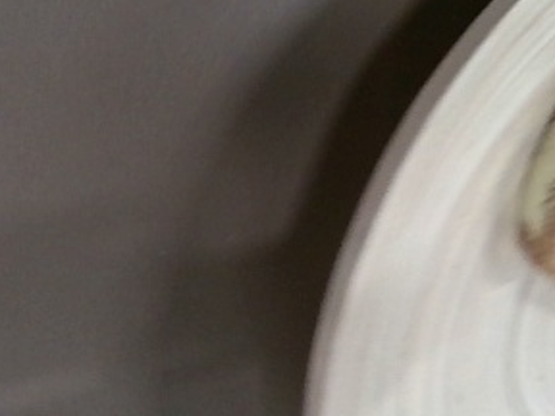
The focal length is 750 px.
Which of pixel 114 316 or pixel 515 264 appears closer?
pixel 114 316

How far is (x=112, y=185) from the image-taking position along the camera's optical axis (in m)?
0.191

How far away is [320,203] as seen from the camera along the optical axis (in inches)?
8.61

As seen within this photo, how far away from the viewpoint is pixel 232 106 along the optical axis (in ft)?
0.649

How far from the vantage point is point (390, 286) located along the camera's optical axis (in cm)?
18.6

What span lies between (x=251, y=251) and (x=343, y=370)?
1.85 inches

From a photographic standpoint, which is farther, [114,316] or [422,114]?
[114,316]

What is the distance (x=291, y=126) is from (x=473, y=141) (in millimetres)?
51

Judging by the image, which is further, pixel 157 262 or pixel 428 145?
pixel 157 262

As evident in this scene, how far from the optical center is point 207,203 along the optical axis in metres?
0.203

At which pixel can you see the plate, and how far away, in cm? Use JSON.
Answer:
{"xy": [490, 405], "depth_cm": 24.4}

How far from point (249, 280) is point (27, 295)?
2.40 inches

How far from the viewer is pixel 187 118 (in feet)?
0.636

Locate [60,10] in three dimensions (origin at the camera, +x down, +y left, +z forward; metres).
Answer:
(-0.045, 0.049, 0.174)

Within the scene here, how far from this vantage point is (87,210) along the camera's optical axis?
19.0 centimetres

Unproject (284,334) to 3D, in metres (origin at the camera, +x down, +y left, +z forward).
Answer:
(0.039, -0.002, 0.228)

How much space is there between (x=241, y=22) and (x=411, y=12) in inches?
2.03

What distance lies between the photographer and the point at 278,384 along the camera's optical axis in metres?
0.233
